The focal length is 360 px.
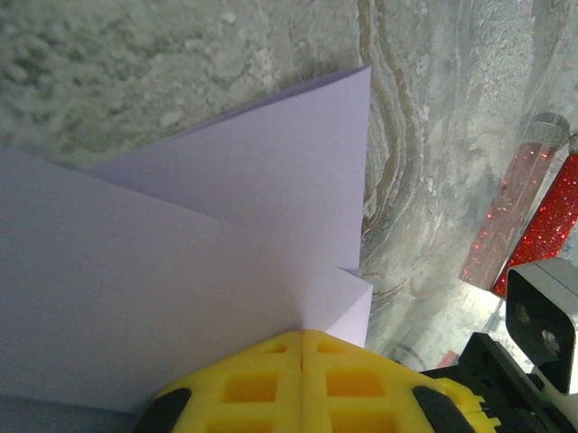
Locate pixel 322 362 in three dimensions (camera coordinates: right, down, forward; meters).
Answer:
(0.006, 0.030, 0.072)

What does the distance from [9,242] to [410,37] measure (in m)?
0.084

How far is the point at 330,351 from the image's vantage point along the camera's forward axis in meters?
0.079

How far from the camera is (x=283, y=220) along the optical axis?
0.233 ft

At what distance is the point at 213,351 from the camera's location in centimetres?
7.0

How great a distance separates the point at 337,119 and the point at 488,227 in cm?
22.2

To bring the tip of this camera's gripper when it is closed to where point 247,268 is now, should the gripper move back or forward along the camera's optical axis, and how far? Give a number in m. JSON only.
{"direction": "back", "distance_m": 0.024}

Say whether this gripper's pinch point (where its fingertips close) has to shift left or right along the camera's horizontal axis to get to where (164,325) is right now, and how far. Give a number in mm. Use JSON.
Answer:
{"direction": "left", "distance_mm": 23}

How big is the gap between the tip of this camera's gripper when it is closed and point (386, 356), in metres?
0.102

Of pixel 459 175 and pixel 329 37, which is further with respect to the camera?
pixel 459 175

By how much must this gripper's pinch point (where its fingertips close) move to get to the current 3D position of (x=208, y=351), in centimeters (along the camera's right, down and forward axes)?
(-1.8, -0.9, -2.4)

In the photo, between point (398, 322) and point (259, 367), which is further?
point (398, 322)

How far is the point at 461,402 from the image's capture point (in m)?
0.157

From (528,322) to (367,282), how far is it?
9.9 centimetres

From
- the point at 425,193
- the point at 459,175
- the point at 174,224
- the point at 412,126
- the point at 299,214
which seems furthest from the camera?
the point at 459,175

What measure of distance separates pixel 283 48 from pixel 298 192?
0.027m

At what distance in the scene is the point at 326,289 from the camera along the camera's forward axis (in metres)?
0.096

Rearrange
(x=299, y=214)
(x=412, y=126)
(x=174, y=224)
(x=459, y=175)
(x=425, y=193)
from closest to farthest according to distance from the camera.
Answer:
1. (x=174, y=224)
2. (x=299, y=214)
3. (x=412, y=126)
4. (x=425, y=193)
5. (x=459, y=175)

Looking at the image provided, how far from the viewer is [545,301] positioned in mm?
143

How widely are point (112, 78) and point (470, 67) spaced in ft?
0.369

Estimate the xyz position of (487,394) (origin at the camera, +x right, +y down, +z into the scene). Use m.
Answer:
(0.092, 0.084, 0.166)

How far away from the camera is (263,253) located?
0.070m

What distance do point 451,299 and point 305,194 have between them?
0.215 metres

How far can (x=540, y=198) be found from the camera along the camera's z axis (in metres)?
0.403

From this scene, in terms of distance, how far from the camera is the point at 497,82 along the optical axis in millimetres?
139

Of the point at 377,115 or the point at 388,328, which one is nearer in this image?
the point at 377,115

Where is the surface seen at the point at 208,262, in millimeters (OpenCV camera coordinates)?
(-15, 8, 60)
